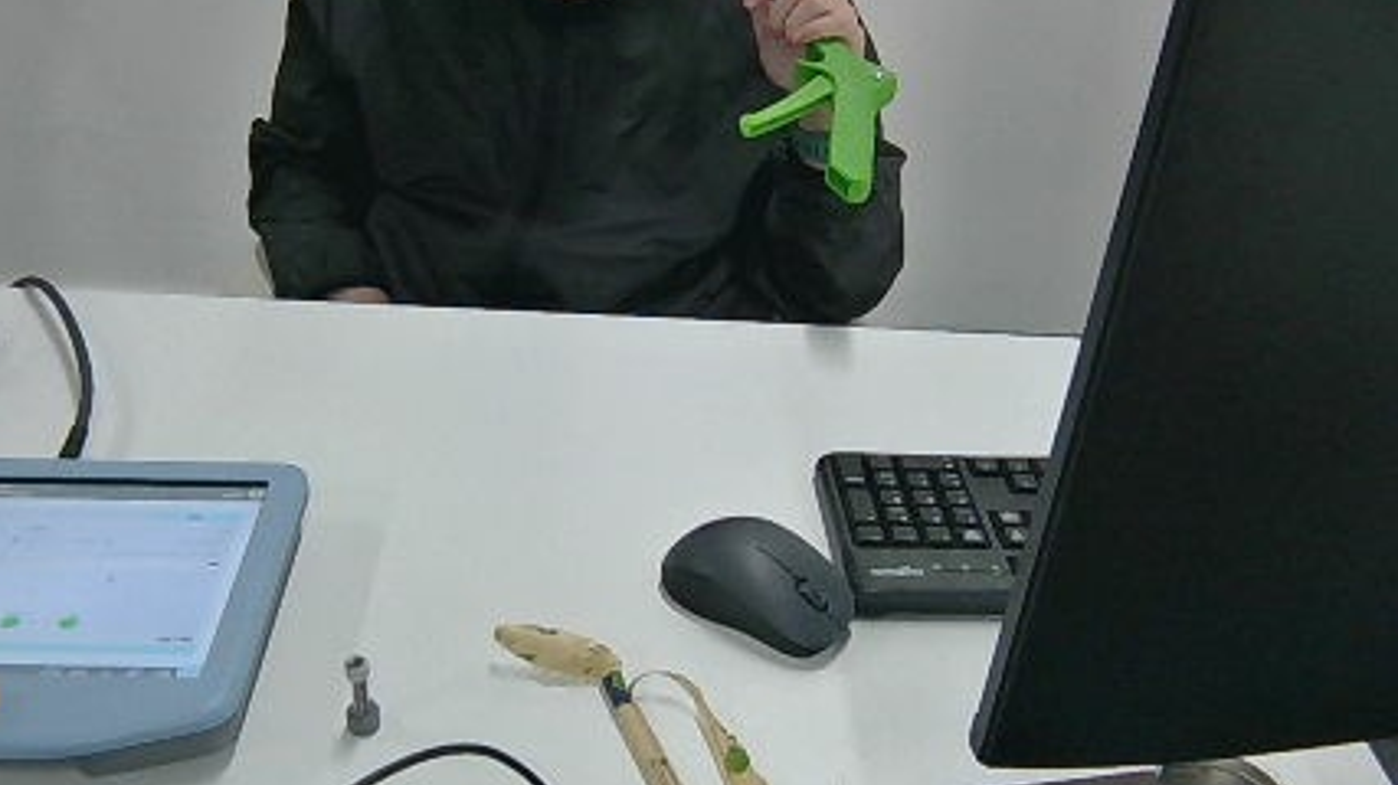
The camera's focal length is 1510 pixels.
How long is the mouse in reality in inches? Just the number.
=> 3.9
Tell me the width of the mouse in the real world. Report lengths in inches. Just the number.
=> 2.4
Which one is closer to the lens, the keyboard or the monitor at <1360, 439>, in this image?
=> monitor
